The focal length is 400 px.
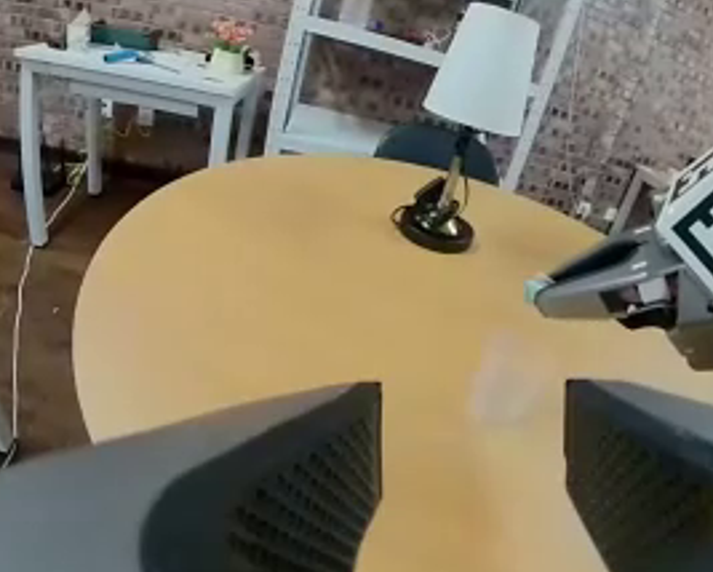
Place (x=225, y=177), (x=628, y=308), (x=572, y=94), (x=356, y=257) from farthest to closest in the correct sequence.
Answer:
1. (x=572, y=94)
2. (x=225, y=177)
3. (x=356, y=257)
4. (x=628, y=308)

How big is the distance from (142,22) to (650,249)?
2334 millimetres

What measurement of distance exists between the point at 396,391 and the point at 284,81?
1.217 m

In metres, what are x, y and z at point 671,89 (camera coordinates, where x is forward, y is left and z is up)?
(1.869, -2.018, 1.237)

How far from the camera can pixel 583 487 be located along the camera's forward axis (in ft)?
0.363

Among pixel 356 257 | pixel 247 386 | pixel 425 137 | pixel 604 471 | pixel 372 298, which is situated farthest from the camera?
pixel 425 137

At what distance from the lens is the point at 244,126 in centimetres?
183.1

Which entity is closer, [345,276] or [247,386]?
[247,386]

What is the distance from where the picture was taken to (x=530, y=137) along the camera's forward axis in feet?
4.726

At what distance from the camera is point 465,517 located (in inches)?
11.76

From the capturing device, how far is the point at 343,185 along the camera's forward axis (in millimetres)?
788

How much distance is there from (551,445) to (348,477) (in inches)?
12.37

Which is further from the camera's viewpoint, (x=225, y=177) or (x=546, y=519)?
(x=225, y=177)

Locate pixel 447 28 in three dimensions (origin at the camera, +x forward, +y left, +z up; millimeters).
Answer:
(1725, -400, 1291)

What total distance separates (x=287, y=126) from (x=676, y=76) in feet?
8.058

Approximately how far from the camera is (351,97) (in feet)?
6.410

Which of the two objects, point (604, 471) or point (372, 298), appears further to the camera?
point (372, 298)

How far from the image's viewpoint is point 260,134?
2.076 m

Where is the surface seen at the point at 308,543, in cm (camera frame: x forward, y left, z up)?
(11.0, 1.6, -7.1)

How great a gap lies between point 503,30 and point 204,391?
54.4cm

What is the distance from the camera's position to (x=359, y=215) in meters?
0.700

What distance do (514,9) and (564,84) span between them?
566 mm

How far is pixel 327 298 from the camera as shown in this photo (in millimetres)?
501
